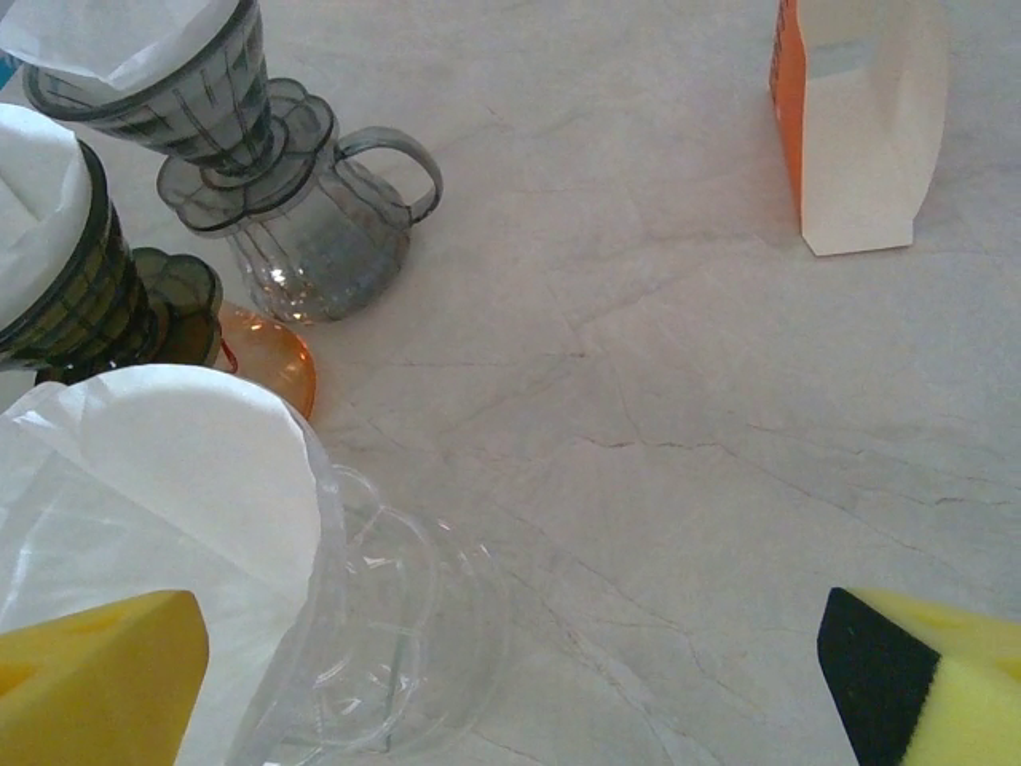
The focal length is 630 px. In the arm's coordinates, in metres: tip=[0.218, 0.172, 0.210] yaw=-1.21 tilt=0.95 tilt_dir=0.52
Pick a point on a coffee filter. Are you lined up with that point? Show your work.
Coffee filter: at (168, 463)
Where the gripper would land if lowered vertically: (612, 677)
Offset right in the picture: about -0.097 m
Offset up in the picture: about 0.045 m
Picture right, in the arm's axes = (cos(yaw), sin(yaw)) = (cos(-1.21), sin(-1.21)) = (0.353, -0.936)
Picture up, in the arm's axes = (-sin(yaw), cos(yaw)) = (0.936, 0.353)
Move = offset right * picture right + offset up * picture up = -0.097 * (0.353, -0.936) + 0.045 * (0.936, 0.353) = (0.008, 0.107) m
Target = tip + move = (0.218, 0.172) + (0.008, 0.107) = (0.226, 0.279) m
Distance to move = sqrt(0.008^2 + 0.107^2) = 0.107 m
Lined up (within 0.02 m)? 0.107 >= 0.02, so no
